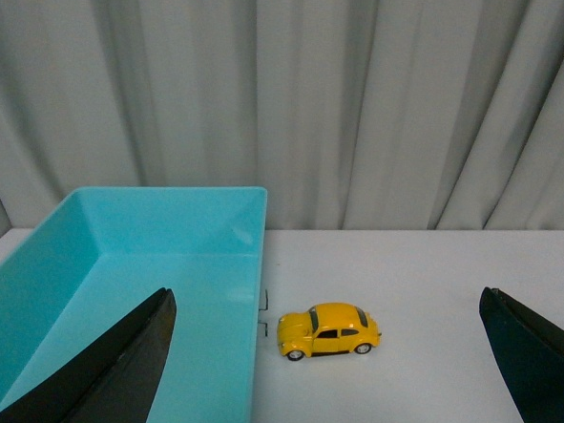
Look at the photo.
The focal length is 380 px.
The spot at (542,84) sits 0.466 m from the camera.
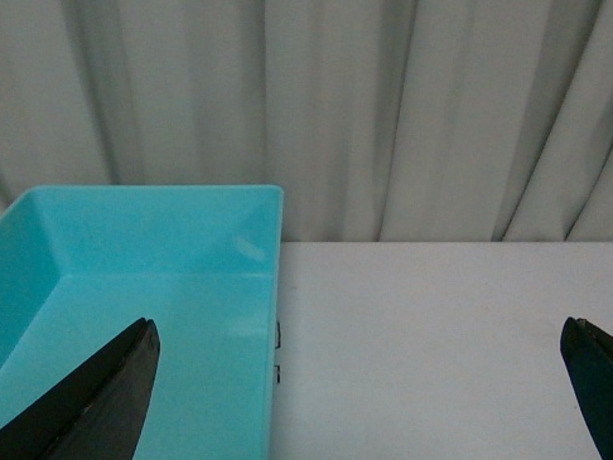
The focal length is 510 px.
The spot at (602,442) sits 0.090 m from the camera.
